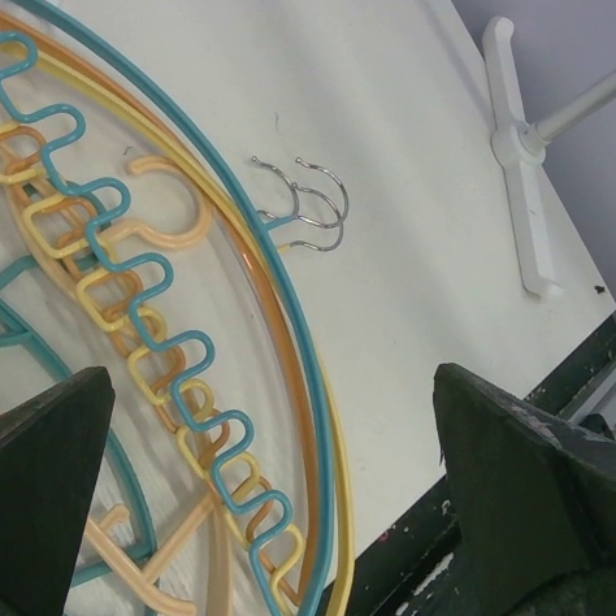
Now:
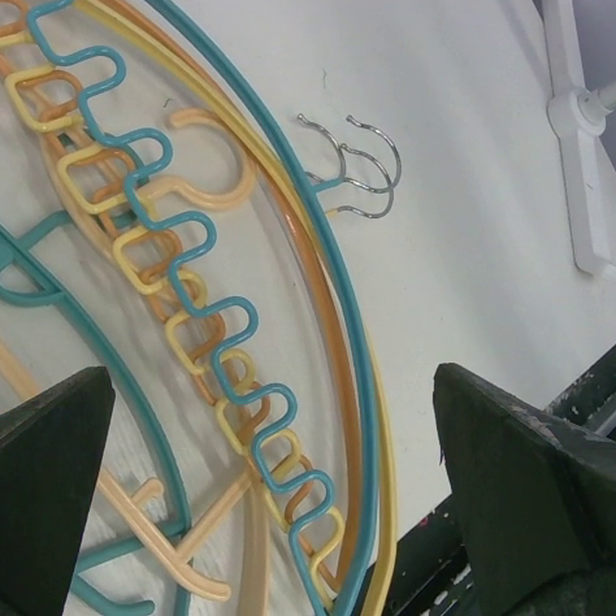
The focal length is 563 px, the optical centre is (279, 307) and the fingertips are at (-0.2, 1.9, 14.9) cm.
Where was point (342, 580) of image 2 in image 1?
[303, 594]
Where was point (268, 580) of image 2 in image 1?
[232, 597]
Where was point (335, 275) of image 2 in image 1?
[289, 306]
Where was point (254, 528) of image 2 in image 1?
[217, 548]
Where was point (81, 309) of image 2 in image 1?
[47, 348]
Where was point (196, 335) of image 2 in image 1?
[158, 368]
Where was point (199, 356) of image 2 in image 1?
[160, 387]
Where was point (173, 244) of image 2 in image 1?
[134, 284]
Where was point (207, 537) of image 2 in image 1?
[172, 558]
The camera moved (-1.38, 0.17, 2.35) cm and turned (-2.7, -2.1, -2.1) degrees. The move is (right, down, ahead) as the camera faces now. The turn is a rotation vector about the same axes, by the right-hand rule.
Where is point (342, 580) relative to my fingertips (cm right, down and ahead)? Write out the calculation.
In image 1: (303, 594)
Lens distortion: small
With the camera's turn undone = (303, 594) rotated by (2.7, 2.1, 2.1) degrees = (313, 563)
Disparity in x = 313 - 342 = -29 px
Pixels from centre = 313 - 279 = 34 px
Depth = (focal length * move right - pixels from centre * move ahead) / disparity = (563 * (-1.38) - 34 * 2.35) / (-29) = (-776.94 - 79.9) / (-29) = -856.84 / (-29) = 29.5 cm
Right of the camera = (x - centre x) * depth / focal length = (342 - 279) * 29.5 / 563 = 3.3 cm
Down from the camera = (y - centre y) * depth / focal length = (580 - 307) * 29.5 / 563 = 14.3 cm
From the fingertips = (right, down, depth) - fingertips = (3.3, 14.3, 29.5) - (-0.2, 1.9, 14.9) = (3.5, 12.4, 14.6) cm
Between the fingers? no
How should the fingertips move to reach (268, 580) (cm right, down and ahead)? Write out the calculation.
In image 1: (232, 597)
Lens distortion: small
With the camera's turn undone = (232, 597) rotated by (2.7, 2.1, 2.1) degrees = (244, 562)
Disparity in x = 244 - 268 = -24 px
Pixels from centre = 244 - 279 = -35 px
Depth = (focal length * move right - pixels from centre * move ahead) / disparity = (563 * (-1.38) - (-35) * 2.35) / (-24) = (-776.94 - (-82.25)) / (-24) = -694.69 / (-24) = 28.9 cm
Right of the camera = (x - centre x) * depth / focal length = (268 - 279) * 28.9 / 563 = -0.6 cm
Down from the camera = (y - centre y) * depth / focal length = (580 - 307) * 28.9 / 563 = 14.0 cm
From the fingertips = (right, down, depth) - fingertips = (-0.6, 14.0, 28.9) - (-0.2, 1.9, 14.9) = (-0.4, 12.1, 14.0) cm
Between the fingers? no
